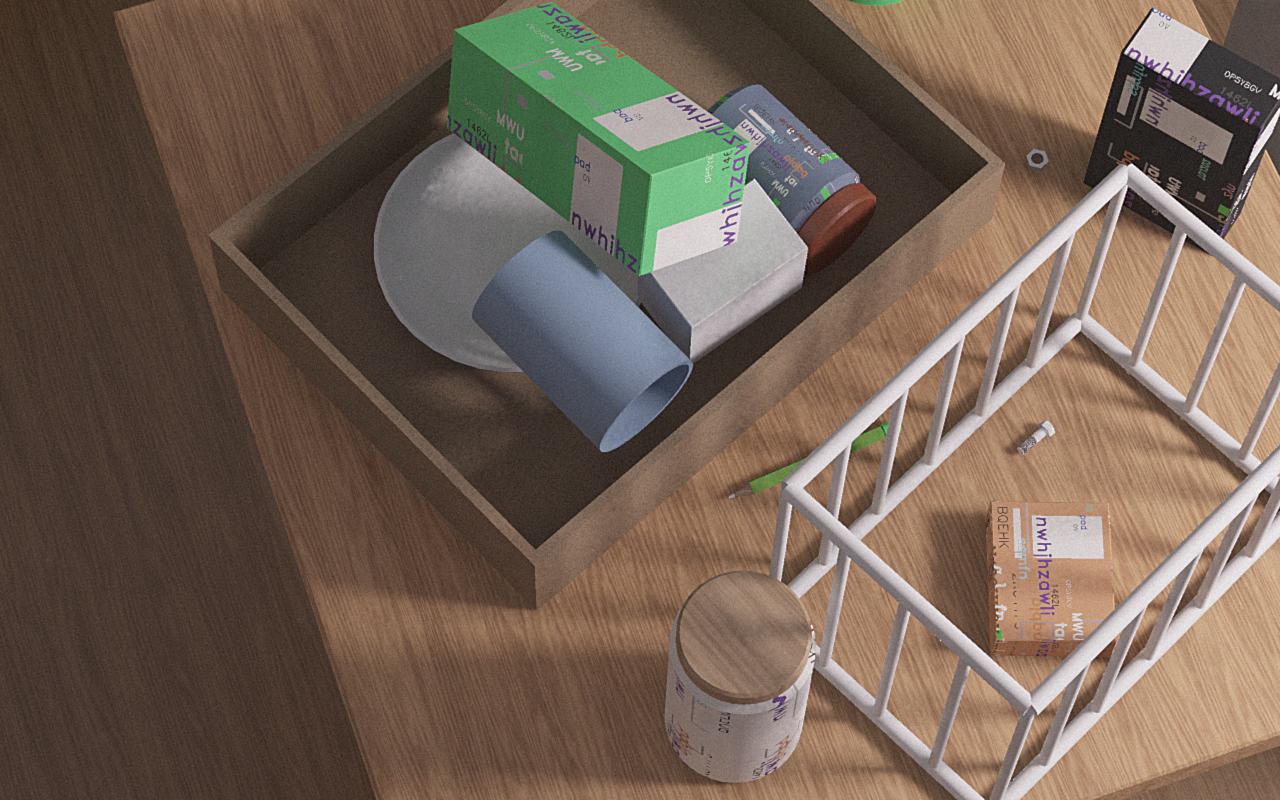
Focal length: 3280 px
Q: Judge whether the nut near (x=1036, y=155) lies more than 400 cm away from the camera. Write 1 for yes and 0 for no.
A: 0
Q: Tell me how far into the scene the mug near (x=581, y=340) sits, measured from the camera. Answer in cm.
A: 193
Q: What is the distance between the camera and the jar near (x=798, y=174), in cm?
A: 205
